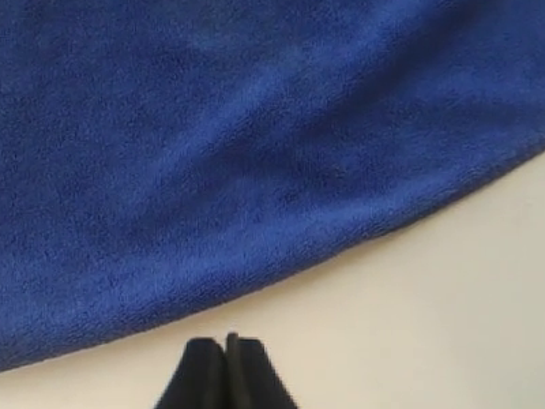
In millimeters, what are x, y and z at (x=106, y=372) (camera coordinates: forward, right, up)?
(242, -61, -62)

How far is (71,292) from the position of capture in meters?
0.240

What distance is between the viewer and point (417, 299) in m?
0.263

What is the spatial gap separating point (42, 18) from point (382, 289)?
16.7 cm

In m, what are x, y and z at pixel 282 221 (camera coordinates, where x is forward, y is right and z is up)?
(0.255, 0.004, -0.006)

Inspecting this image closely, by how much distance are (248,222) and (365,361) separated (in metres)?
0.068

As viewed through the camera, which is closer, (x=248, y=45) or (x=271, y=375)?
(x=271, y=375)

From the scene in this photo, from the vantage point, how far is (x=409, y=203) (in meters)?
0.262

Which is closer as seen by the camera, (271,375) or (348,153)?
(271,375)

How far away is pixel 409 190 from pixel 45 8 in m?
0.157

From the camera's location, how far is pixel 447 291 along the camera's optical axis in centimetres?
26.5

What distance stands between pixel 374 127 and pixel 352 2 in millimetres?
51

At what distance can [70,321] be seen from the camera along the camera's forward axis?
0.776ft

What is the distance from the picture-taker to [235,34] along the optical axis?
0.863 feet

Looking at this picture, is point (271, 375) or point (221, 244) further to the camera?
point (221, 244)

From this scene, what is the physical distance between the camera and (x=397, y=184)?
0.264 meters

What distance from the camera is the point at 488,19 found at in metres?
0.278

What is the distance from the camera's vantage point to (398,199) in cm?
26.2

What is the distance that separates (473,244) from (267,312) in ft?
0.278

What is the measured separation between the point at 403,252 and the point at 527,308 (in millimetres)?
51

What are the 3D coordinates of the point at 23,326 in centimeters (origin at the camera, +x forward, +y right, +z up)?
(23.3, -8.8, -4.3)
